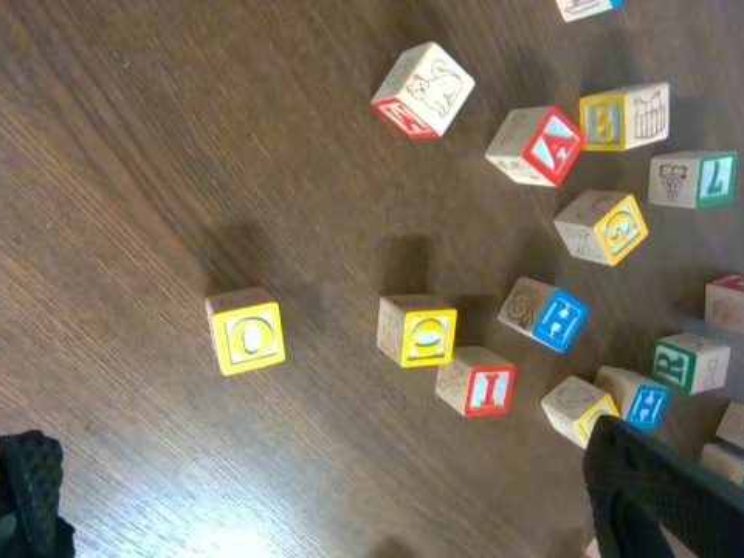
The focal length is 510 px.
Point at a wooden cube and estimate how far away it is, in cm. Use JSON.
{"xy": [425, 87], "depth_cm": 22.8}
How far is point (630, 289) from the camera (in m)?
0.339
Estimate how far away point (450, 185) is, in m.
0.278
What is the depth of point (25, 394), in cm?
23.6
